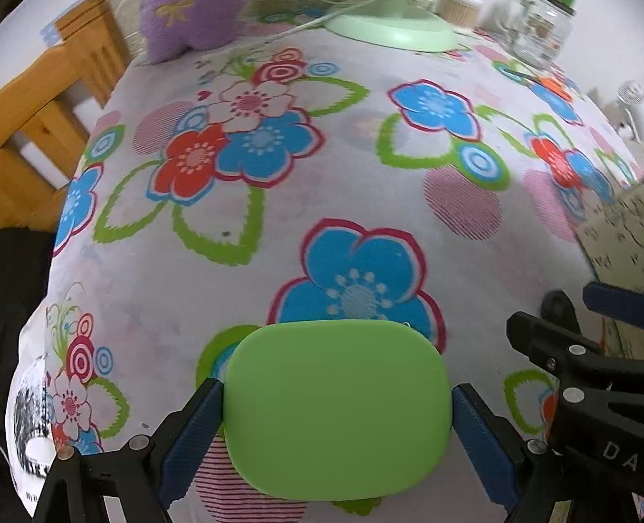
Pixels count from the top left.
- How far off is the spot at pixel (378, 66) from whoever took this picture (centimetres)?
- around 23.1 centimetres
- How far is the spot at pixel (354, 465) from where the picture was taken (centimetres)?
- around 8.7 centimetres
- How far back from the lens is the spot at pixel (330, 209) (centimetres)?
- around 16.1 centimetres
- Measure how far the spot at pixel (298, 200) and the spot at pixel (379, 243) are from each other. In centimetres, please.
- around 5.1 centimetres
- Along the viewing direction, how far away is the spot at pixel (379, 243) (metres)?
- around 0.152 metres
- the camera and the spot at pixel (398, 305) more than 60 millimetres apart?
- yes
